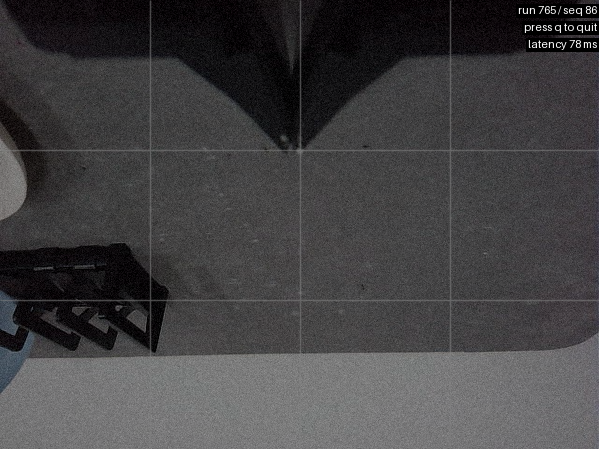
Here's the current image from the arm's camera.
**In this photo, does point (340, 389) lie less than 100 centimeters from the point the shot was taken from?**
yes

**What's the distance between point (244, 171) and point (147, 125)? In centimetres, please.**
~7.8 centimeters

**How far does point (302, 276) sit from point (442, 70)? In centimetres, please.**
~29.9 centimeters

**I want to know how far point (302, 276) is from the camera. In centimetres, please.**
~49.7 centimeters

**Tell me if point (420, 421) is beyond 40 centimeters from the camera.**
yes

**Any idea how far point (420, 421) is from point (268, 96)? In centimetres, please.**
~71.7 centimeters

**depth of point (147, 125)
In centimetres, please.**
~29.6 centimeters

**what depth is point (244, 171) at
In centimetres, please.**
~33.5 centimeters

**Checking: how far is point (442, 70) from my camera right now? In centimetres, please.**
~25.1 centimeters

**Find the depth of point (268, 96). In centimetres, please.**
~9.4 centimeters

